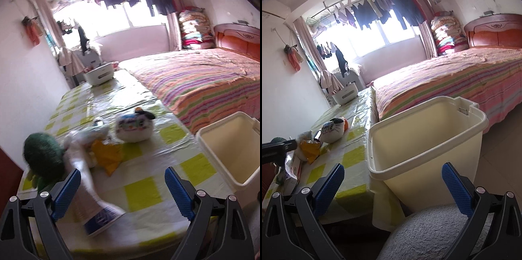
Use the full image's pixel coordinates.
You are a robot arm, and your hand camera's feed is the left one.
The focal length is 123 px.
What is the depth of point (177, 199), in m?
0.080
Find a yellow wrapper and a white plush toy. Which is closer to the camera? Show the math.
Yellow wrapper: at (109, 157), depth ≈ 24.1 cm
White plush toy: at (134, 127), depth ≈ 26.5 cm
Compare the depths: 24.1 < 26.5
Closer to the camera: yellow wrapper
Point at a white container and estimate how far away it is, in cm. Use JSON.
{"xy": [99, 75], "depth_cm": 73.0}
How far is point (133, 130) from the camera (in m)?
0.266
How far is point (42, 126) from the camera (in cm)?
81.2
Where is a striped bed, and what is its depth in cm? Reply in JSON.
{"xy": [213, 80], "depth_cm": 40.5}
